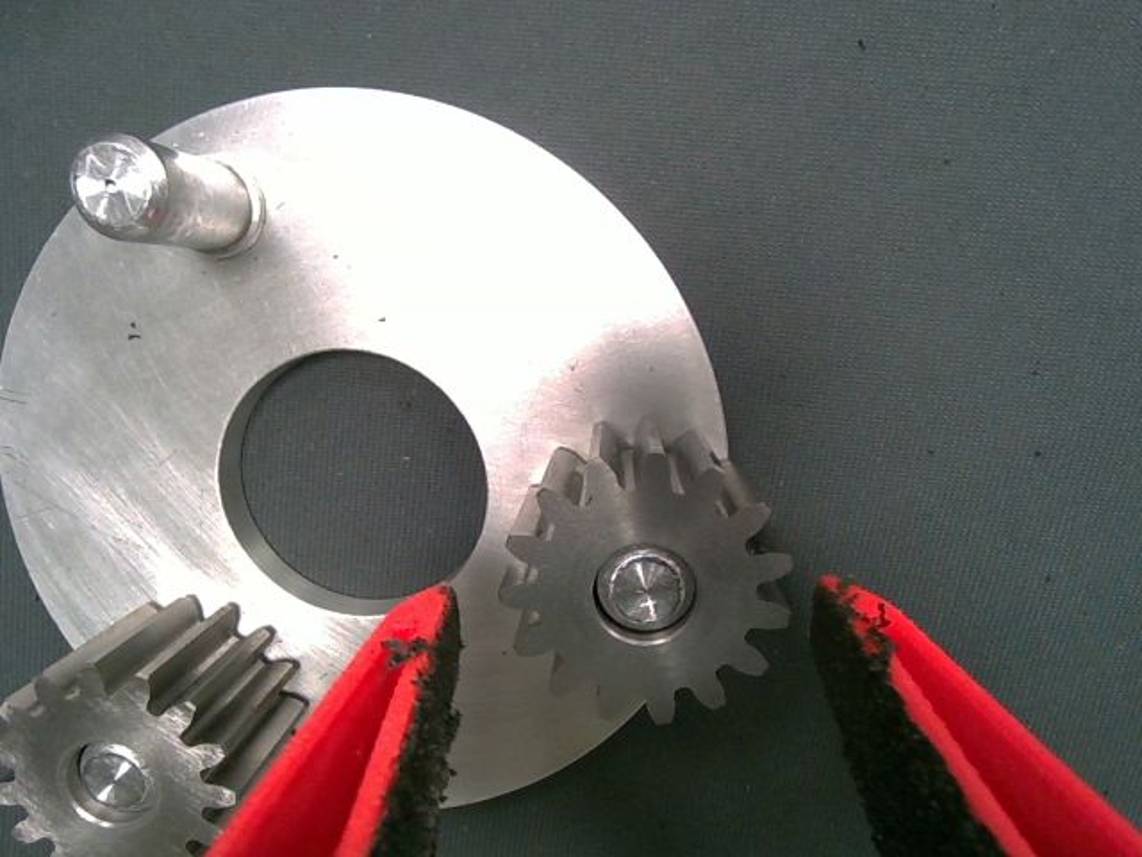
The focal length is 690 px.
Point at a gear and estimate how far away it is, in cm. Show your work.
Position in the image: (645, 575)
Opposite edges: (521, 510), (756, 628)
Size in pixels = √((756 − 521)² + (628 − 510)²) = 263 px
Actual size ≈ 3.7 cm
Distance = focal length × actual size / size in pixels = 690 × 3.7 / 263 = 9.7 cm
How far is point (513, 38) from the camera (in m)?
0.117
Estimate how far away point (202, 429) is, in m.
0.125
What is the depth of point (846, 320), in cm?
12.2
